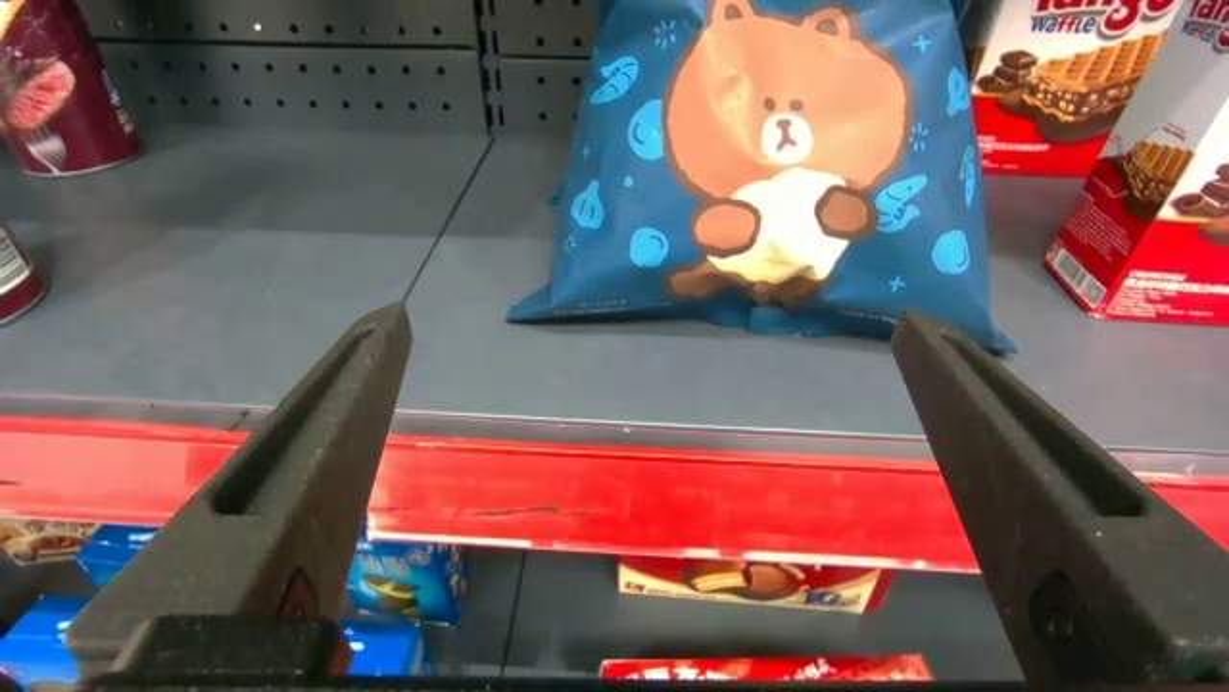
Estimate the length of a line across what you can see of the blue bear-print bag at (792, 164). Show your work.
Real size ≈ 16.3 cm
Edge pixels: (572, 150), (980, 176)
Size in pixels = √((980 − 572)² + (176 − 150)²) = 409 px
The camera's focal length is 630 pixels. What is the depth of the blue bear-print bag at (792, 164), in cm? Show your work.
Depth = focal length × real size / size in pixels = 630 × 16.3 / 409 = 25.1 cm
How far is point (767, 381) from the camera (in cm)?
25.2
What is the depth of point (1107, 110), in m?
0.376
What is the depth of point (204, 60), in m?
0.451
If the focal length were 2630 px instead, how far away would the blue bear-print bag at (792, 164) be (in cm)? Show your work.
Depth = focal length × real size / size in pixels = 2630 × 16.3 / 409 = 104.8 cm
